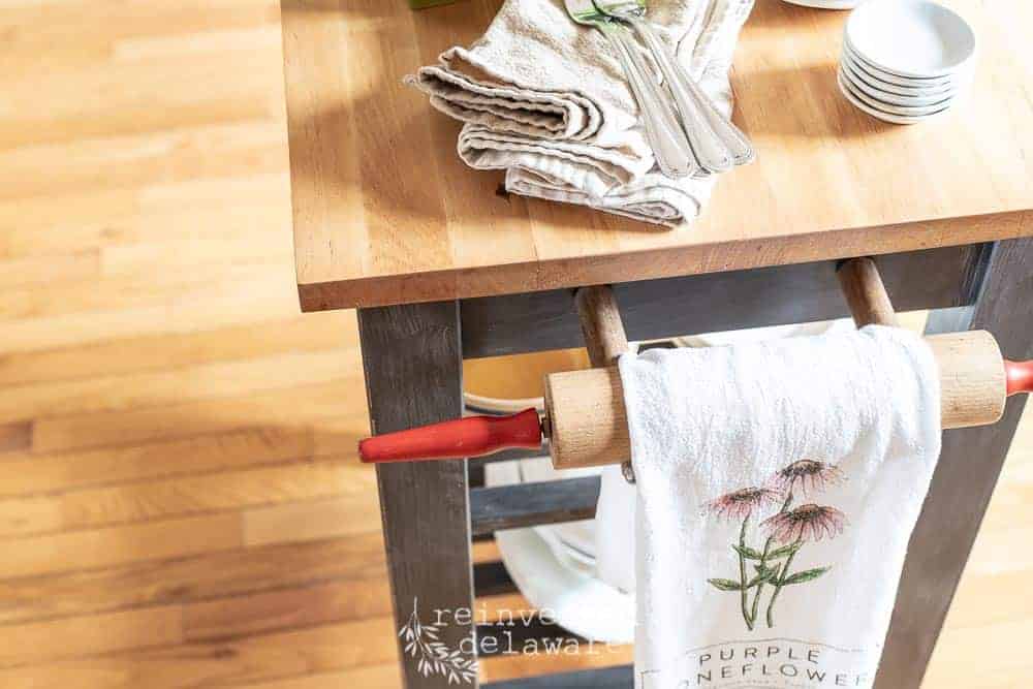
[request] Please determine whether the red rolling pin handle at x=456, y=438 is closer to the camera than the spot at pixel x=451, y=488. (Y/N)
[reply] Y
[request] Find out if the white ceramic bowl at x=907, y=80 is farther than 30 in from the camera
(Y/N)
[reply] Y
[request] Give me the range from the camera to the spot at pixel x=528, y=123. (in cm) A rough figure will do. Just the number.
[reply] 111
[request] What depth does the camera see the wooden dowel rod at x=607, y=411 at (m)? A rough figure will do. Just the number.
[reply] 1.08
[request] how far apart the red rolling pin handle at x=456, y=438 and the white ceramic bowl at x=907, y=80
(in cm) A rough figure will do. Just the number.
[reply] 32
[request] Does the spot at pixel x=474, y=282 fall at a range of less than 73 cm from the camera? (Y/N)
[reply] N
